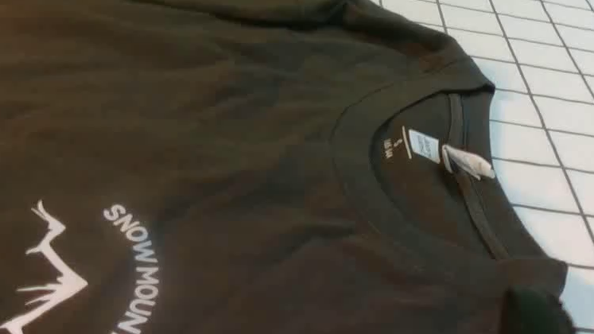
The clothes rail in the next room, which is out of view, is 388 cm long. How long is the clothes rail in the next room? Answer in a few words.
388 cm
Check if point (17, 224) is closer to camera than point (60, 122). Return a boolean.
true
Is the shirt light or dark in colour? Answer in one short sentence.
The shirt is dark.
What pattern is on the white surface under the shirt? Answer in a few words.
A grid of dark lines
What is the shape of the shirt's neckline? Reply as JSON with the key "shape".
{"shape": "round"}
camera to the collar located at (422, 155) distance pls
Use centimetres. Roughly is fine. Digits only.
36
